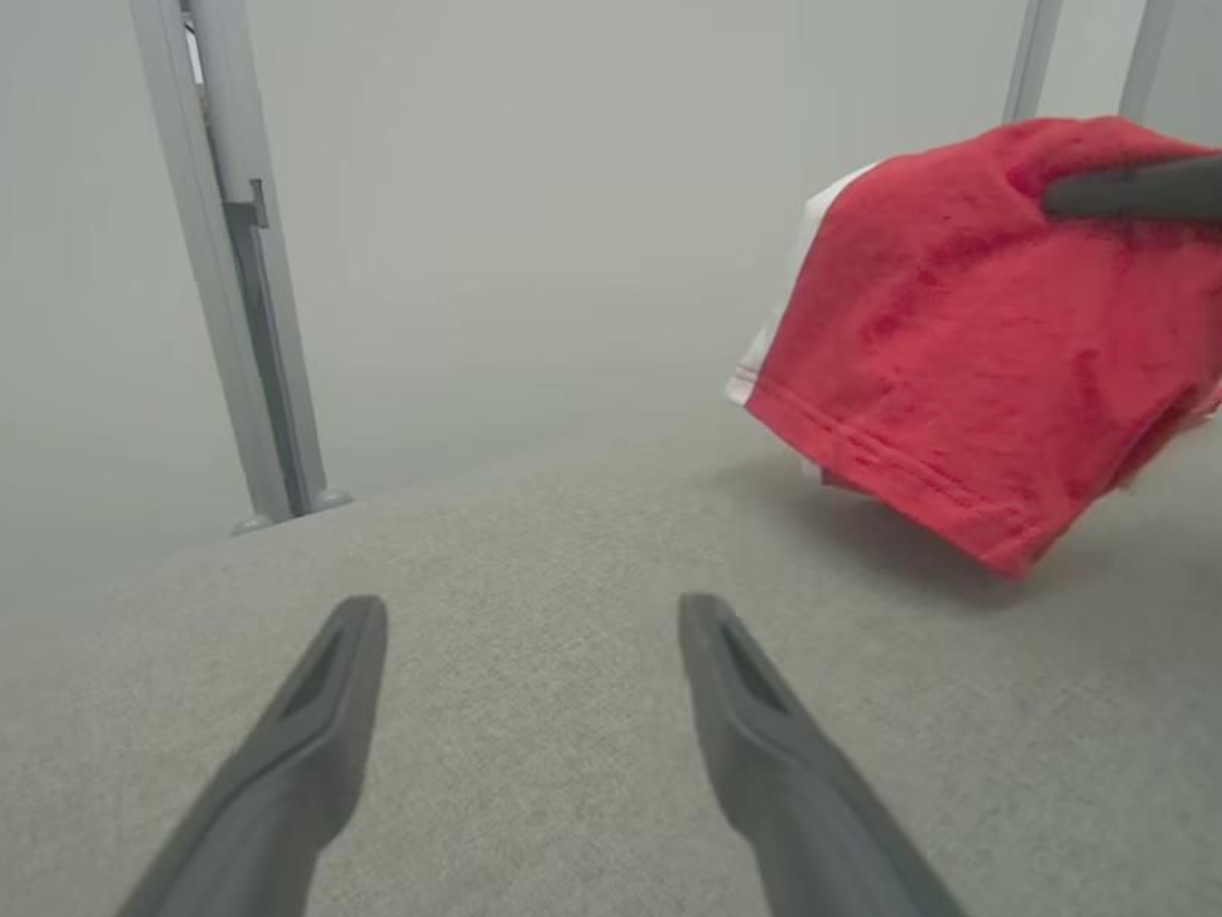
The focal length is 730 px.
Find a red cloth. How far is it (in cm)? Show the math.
Pixel: (1005, 343)
Edge pixels: (869, 170), (1164, 443)
Size in pixels = sqrt((1164 - 869)**2 + (443 - 170)**2) = 402 px
Actual size ~ 13.7 cm
Depth = focal length * actual size / size in pixels = 730 * 13.7 / 402 = 24.9 cm
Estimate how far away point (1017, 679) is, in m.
0.220
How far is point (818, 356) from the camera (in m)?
0.287
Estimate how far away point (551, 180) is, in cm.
65.6
